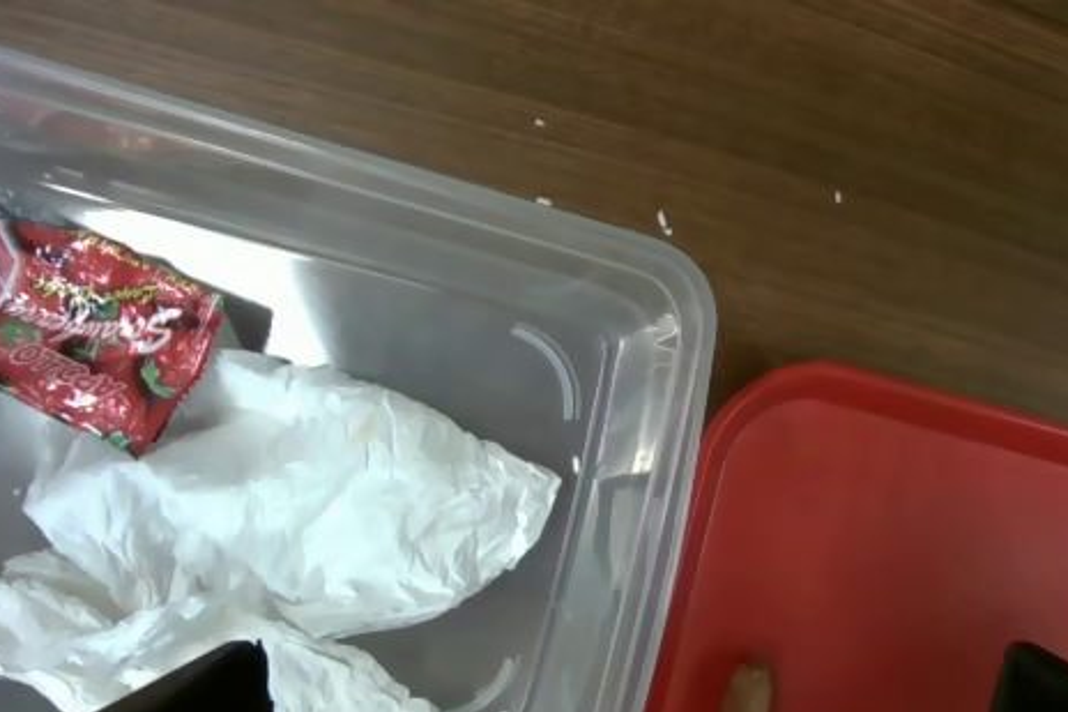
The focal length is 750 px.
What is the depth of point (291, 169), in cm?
17.3
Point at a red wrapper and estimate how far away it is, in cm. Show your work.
Position in the image: (70, 323)
Edge pixels: (6, 389), (82, 232)
Span in the image = √((82 - 6)² + (389 - 232)²) = 174 px
Real span ≈ 5.4 cm
Depth = focal length × real span / span in the image = 750 × 5.4 / 174 = 23.3 cm
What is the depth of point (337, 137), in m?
0.266
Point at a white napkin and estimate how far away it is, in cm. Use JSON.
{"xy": [293, 531], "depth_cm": 23.3}
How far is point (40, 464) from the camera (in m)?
0.228
